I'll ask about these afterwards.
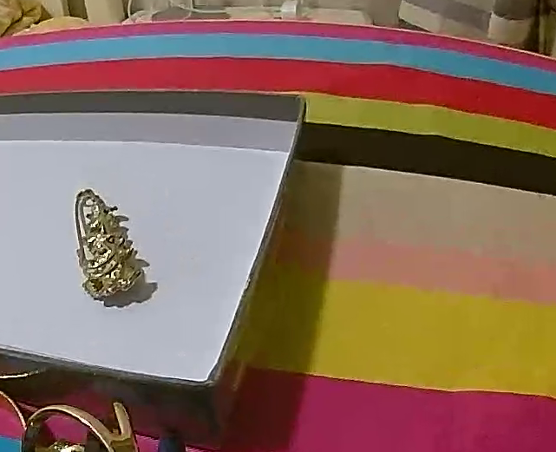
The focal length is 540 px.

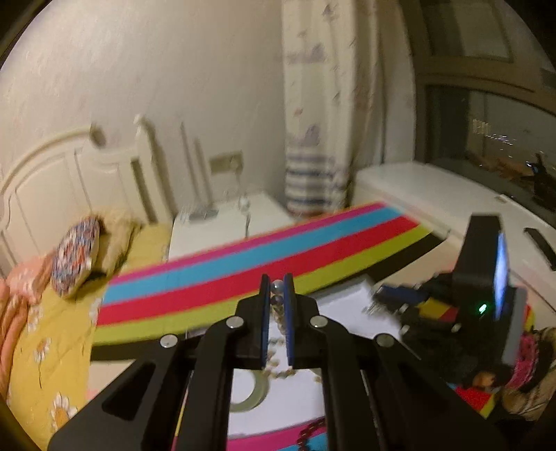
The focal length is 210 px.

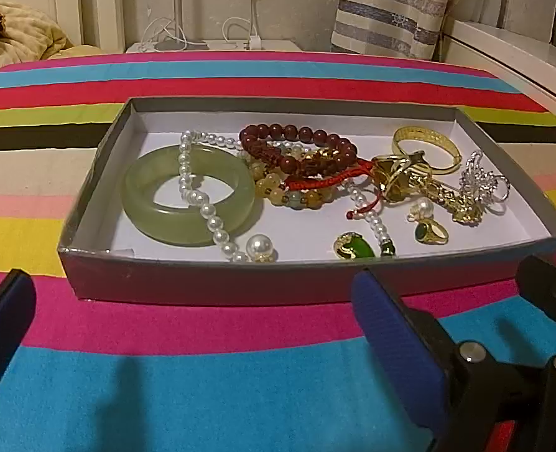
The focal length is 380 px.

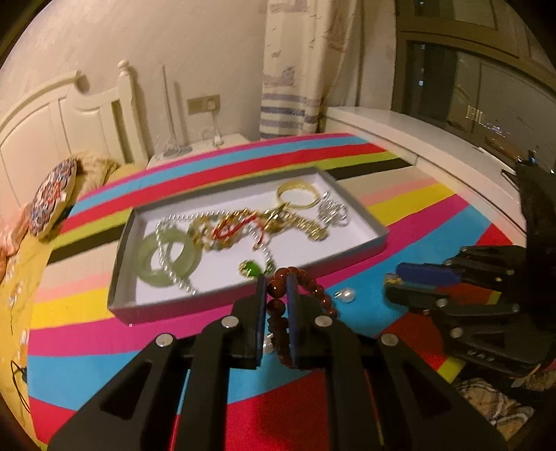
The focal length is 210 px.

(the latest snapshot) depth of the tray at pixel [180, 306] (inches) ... 6.5
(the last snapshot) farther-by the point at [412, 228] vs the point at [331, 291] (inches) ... 2.6
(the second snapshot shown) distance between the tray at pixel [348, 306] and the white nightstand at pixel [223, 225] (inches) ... 27.4
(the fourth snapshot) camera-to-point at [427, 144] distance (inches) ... 14.8
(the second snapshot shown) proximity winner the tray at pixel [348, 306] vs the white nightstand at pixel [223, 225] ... tray
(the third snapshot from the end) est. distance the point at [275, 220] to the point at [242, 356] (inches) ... 33.0
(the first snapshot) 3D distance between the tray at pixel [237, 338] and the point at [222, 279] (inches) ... 2.3
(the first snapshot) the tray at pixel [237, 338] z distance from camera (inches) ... 5.5
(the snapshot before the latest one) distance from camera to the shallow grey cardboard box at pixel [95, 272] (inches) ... 6.1
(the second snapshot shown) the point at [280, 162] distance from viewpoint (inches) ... 46.2
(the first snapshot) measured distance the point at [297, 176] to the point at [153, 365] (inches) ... 5.0
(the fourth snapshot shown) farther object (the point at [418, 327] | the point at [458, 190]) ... point at [458, 190]
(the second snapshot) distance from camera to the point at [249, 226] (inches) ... 34.2
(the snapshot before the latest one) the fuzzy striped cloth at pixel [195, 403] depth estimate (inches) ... 5.5
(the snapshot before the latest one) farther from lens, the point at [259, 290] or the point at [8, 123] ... point at [8, 123]
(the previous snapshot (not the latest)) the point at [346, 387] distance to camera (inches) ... 6.0
